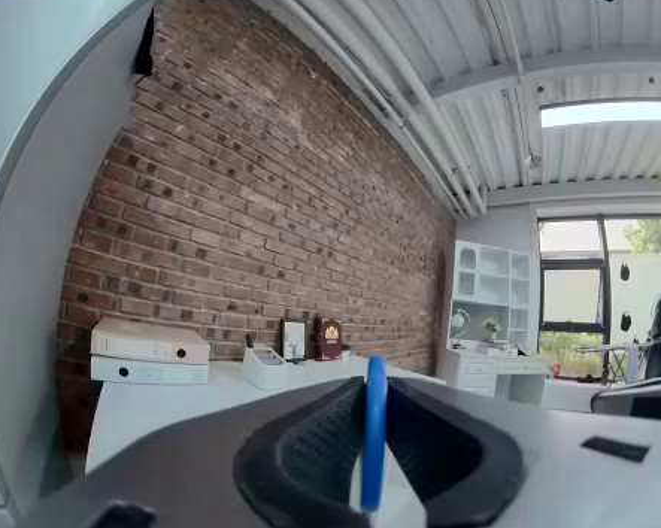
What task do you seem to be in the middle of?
Holding or moving a blue object
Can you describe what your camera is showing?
A dark gripper holds a thin blue object near a white desk with box files, a white organizer and a dark red book against a brick wall, with a white hutch desk and a window in the background.
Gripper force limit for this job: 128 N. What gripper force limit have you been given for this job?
The gripper force limit is 128 N.
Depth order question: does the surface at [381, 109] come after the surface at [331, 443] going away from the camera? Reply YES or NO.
YES
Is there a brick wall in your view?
Yes, there is.
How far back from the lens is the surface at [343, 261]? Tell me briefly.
1.4 metres.
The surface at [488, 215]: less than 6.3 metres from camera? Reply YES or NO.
YES
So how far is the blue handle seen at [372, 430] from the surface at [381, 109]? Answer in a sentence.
That's roughly 2.2 metres.
